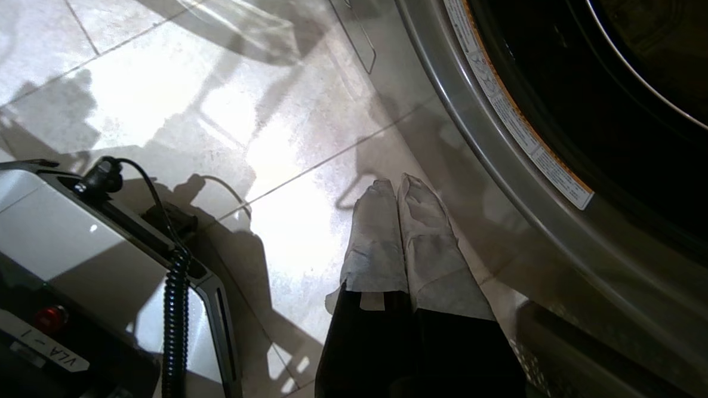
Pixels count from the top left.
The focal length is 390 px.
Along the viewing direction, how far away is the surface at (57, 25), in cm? around 62.5 centimetres
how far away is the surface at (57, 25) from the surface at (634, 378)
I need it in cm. around 95.3 centimetres
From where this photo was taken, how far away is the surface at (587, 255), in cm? around 33.8 centimetres
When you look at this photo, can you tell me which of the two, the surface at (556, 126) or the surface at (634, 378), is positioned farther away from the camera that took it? the surface at (634, 378)
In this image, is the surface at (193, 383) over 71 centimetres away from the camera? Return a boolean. false
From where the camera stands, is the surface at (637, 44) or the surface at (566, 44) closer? the surface at (566, 44)
